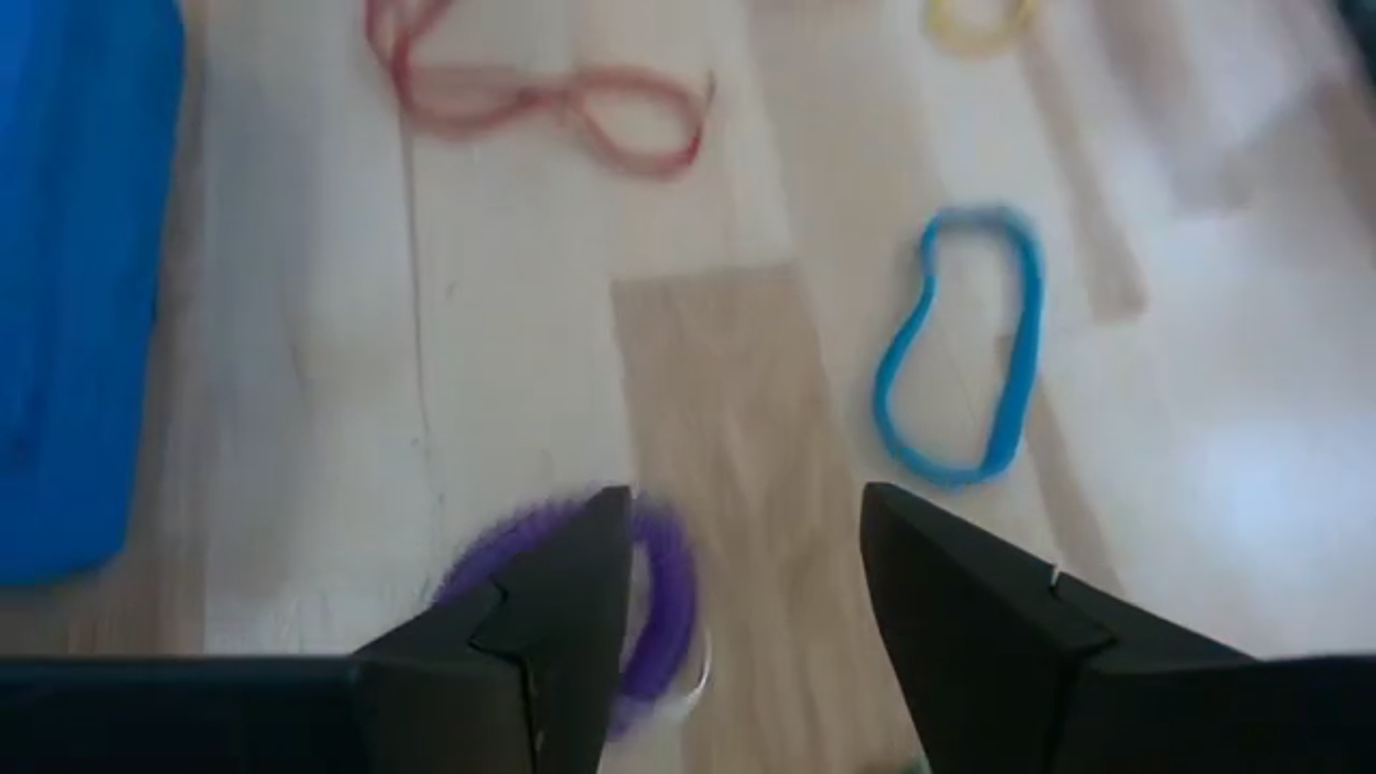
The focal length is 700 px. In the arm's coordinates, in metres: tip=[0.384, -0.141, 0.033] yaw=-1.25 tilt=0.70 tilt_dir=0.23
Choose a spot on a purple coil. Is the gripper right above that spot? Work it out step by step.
Purple coil: pixel (656, 534)
Where the gripper would land: (726, 549)
Error right in the picture: about -0.014 m
Error up in the picture: about 0.003 m
Picture right, in the arm's axes = (cos(yaw), sin(yaw)) = (cos(-1.25), sin(-1.25)) = (0.315, -0.949)
Picture up, in the arm's axes = (-sin(yaw), cos(yaw)) = (0.949, 0.315)
Move = error right * picture right + error up * picture up = -0.014 * (0.315, -0.949) + 0.003 * (0.949, 0.315) = (-0.002, 0.014) m
Goal = tip + move = (0.384, -0.141) + (-0.002, 0.014) = (0.382, -0.127) m
Distance to move = sqrt((-0.002)^2 + 0.014^2) = 0.014 m
Lined up (within 0.02 m)? 0.014 < 0.02, so yes
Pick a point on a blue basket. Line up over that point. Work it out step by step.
Blue basket: pixel (89, 50)
Where the gripper would land: (726, 549)
Error right in the picture: about -0.115 m
Error up in the picture: about 0.077 m
Picture right, in the arm's axes = (cos(yaw), sin(yaw)) = (cos(-1.25), sin(-1.25)) = (0.315, -0.949)
Picture up, in the arm's axes = (-sin(yaw), cos(yaw)) = (0.949, 0.315)
Move = error right * picture right + error up * picture up = -0.115 * (0.315, -0.949) + 0.077 * (0.949, 0.315) = (0.037, 0.133) m
Goal = tip + move = (0.384, -0.141) + (0.037, 0.133) = (0.421, -0.008) m
Distance to move = sqrt(0.037^2 + 0.133^2) = 0.138 m
Already lined up (within 0.02 m)? 0.138 >= 0.02, so no
